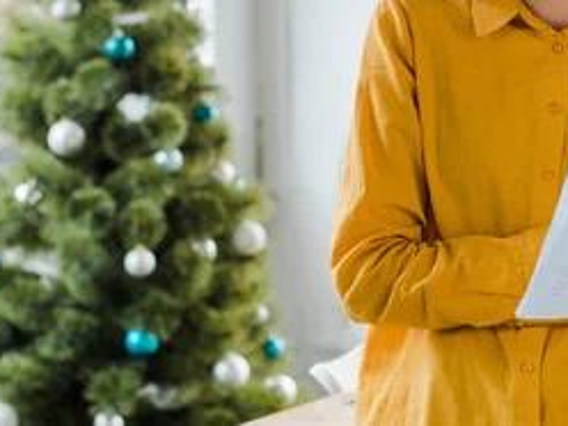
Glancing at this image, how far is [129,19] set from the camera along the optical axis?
3.33 metres

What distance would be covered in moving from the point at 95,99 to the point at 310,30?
1445 millimetres

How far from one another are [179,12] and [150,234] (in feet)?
1.42

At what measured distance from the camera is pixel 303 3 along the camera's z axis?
4.62 metres

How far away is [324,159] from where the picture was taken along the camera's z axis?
466cm

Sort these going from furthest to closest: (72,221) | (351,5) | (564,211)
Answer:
(351,5)
(72,221)
(564,211)

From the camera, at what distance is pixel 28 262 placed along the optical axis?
3.47m

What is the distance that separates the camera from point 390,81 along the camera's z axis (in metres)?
1.31

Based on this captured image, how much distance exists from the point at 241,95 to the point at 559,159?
3339 millimetres

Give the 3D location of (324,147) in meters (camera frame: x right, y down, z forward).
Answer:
(0.10, -0.17, 4.65)

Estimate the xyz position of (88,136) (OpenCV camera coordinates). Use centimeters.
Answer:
(-36, -14, 331)

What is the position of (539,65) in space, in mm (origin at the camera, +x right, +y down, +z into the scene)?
(186, -107, 1317)

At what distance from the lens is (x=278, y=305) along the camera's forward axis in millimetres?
4712

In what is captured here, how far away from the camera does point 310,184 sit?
15.4 feet

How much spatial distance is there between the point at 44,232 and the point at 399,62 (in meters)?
2.04

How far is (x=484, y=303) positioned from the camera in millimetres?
1264

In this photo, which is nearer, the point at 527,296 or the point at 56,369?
the point at 527,296

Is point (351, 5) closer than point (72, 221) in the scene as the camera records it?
No

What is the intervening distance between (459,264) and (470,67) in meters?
0.15

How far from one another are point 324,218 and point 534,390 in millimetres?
3369

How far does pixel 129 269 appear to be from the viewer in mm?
3259

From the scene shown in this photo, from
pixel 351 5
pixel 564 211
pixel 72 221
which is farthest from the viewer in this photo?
pixel 351 5
